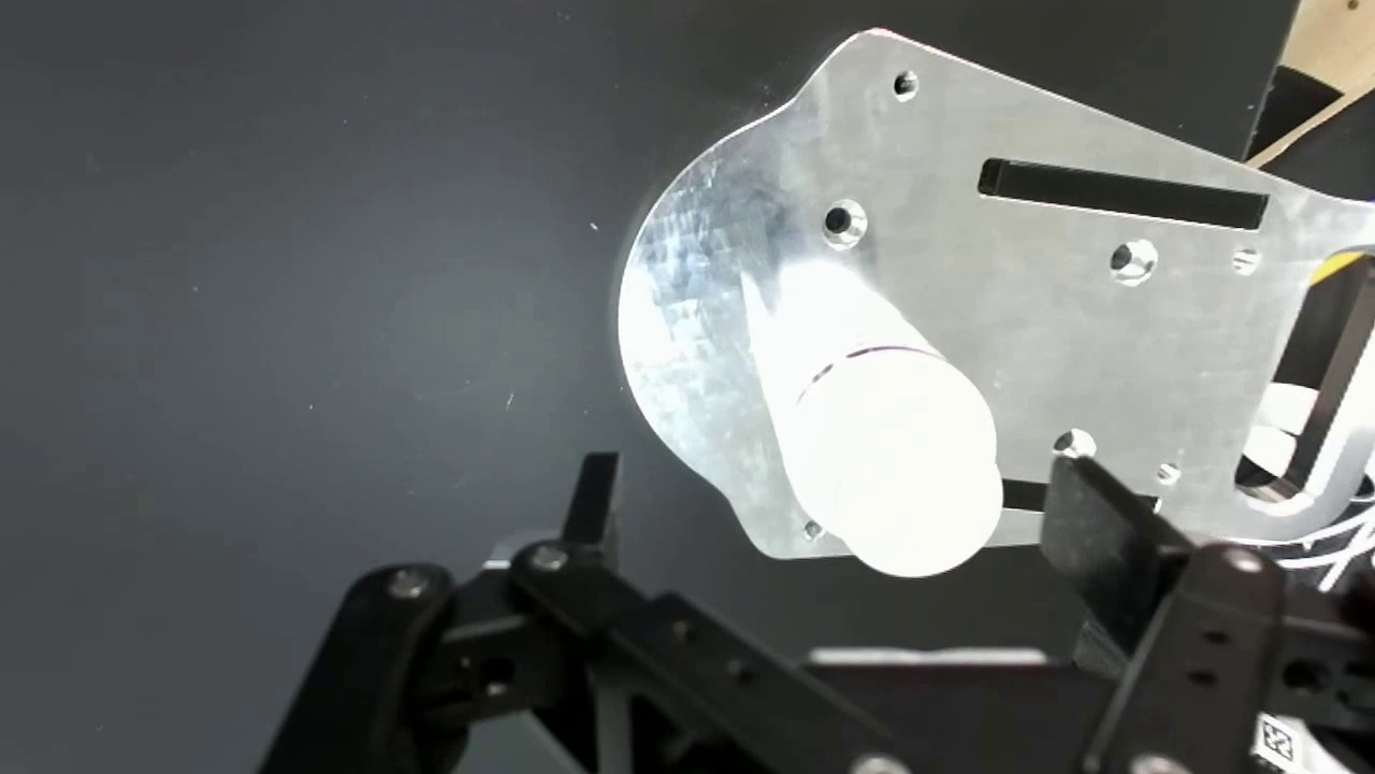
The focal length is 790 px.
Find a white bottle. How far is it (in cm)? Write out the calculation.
Position in the image: (881, 415)
Opposite edges: (778, 442), (975, 386)
Span in the image = sqrt((975 - 778)^2 + (442 - 386)^2) = 205 px
Real span: about 5.4 cm
Depth = focal length * real span / span in the image = 790 * 5.4 / 205 = 20.8 cm
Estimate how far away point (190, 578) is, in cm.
32.9
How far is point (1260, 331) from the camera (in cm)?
27.5
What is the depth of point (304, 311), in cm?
29.1
